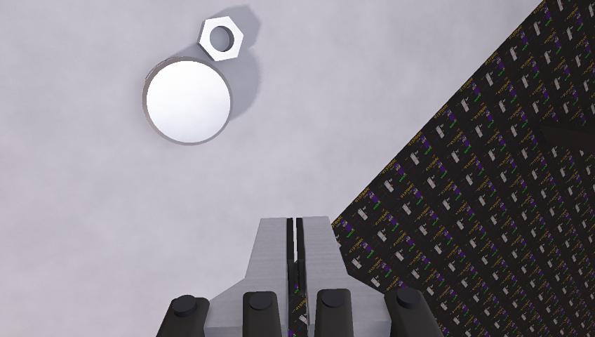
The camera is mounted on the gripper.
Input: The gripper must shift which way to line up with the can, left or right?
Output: Left
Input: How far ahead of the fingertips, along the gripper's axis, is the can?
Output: 25.7 cm
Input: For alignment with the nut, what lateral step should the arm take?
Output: Left: 5.8 cm
